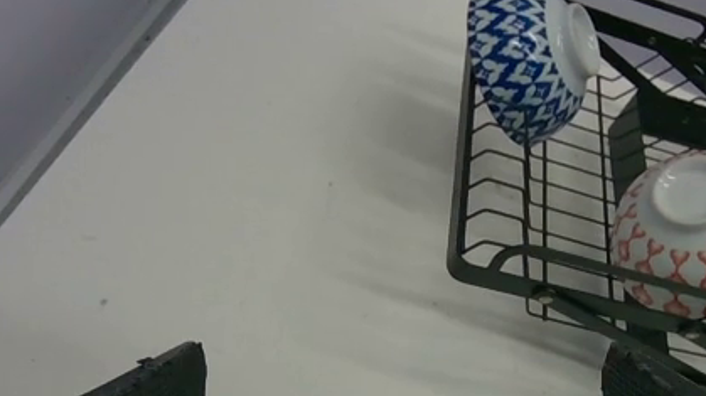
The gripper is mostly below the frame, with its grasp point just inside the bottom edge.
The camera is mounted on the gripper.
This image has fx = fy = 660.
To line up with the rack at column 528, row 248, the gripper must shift right.
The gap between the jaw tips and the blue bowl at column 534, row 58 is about 31.7 cm.
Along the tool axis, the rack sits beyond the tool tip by 16.5 cm.
